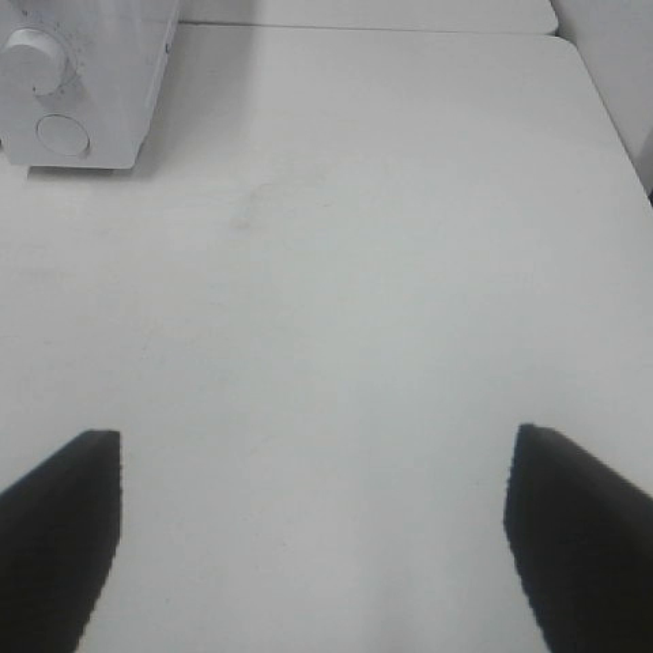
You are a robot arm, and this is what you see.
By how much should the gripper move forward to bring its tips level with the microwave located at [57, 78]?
~35.9 cm
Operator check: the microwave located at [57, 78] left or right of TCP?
left
